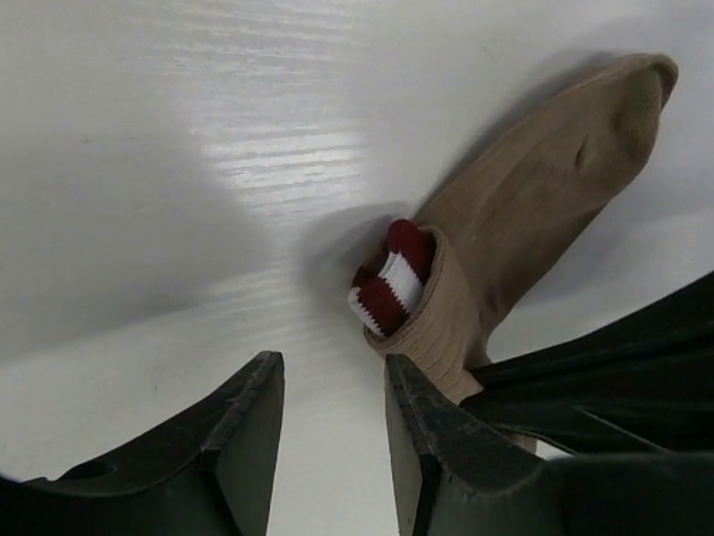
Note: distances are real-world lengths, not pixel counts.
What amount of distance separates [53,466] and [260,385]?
8.9 cm

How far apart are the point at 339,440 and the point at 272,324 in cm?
7.0

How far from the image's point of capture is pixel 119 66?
0.421ft

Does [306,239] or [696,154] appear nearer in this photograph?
[306,239]

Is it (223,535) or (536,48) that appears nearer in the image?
(223,535)

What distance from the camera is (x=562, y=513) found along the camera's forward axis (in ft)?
0.123

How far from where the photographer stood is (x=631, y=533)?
3.1 cm

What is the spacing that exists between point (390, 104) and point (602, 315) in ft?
0.580

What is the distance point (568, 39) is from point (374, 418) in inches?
6.16

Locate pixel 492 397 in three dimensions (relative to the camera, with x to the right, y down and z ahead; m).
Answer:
(0.045, 0.043, 0.186)

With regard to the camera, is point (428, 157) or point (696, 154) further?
point (696, 154)

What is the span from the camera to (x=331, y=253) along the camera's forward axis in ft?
0.594

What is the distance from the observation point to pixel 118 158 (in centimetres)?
13.7

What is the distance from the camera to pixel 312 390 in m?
0.203

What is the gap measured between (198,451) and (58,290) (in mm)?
84

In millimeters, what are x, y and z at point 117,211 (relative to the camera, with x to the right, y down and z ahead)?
(-60, -14, 142)

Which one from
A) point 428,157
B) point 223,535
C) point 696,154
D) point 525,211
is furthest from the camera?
point 696,154

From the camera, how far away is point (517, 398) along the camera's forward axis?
18.2cm

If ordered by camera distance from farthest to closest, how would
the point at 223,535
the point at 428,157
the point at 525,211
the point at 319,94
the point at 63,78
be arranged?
the point at 525,211 > the point at 428,157 > the point at 319,94 > the point at 63,78 > the point at 223,535

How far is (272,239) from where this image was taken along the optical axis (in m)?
0.167

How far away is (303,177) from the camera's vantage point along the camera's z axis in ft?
0.539

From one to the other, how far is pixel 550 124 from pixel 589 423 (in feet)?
0.335

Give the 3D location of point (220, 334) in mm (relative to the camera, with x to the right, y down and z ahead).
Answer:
(-42, 20, 173)
